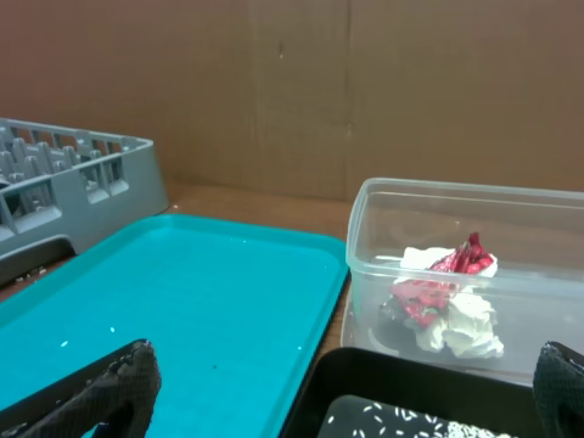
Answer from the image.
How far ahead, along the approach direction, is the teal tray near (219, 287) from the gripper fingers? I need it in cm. 27.8
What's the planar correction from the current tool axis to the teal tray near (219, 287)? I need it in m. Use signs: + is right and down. -0.135, 0.172
